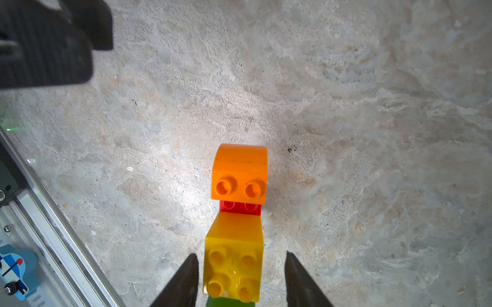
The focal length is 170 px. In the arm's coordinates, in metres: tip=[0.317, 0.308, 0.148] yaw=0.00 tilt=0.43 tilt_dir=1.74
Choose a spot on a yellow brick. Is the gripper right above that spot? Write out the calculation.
Yellow brick: pixel (233, 262)
Spot straight below the gripper: (239, 261)
Error right in the picture: about -0.003 m
Error up in the picture: about 0.000 m
Picture right, in the arm's axes = (cos(yaw), sin(yaw)) = (cos(0.00), sin(0.00)) = (1.000, 0.000)
Picture up, in the arm's axes = (-sin(yaw), cos(yaw)) = (0.000, 1.000)
Move = error right * picture right + error up * picture up = -0.003 * (1.000, 0.000) + 0.000 * (0.000, 1.000) = (-0.003, 0.000) m
Goal = tip + move = (0.317, 0.308) + (-0.003, 0.000) = (0.314, 0.308) m
Distance to move = sqrt((-0.003)^2 + 0.000^2) = 0.003 m
Lined up (within 0.02 m)? 0.003 < 0.02, so yes
